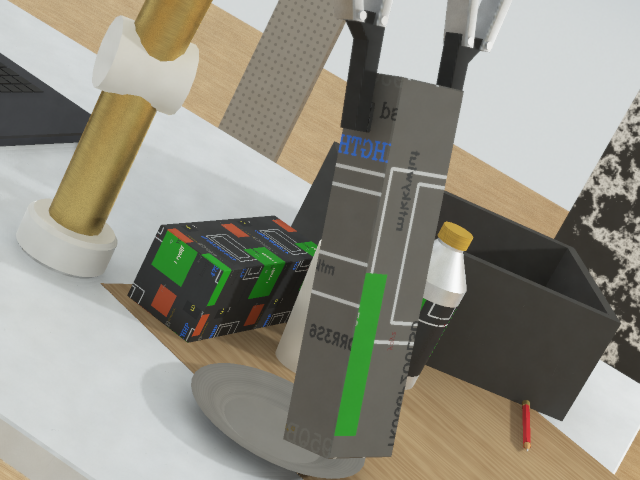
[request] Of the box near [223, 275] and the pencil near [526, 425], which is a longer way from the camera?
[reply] pencil
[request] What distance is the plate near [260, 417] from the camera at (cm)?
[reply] 116
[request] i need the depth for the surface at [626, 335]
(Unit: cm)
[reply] 404
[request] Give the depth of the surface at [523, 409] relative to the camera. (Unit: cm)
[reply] 144
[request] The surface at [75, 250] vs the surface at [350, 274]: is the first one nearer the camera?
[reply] No.
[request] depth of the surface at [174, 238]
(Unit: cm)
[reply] 123
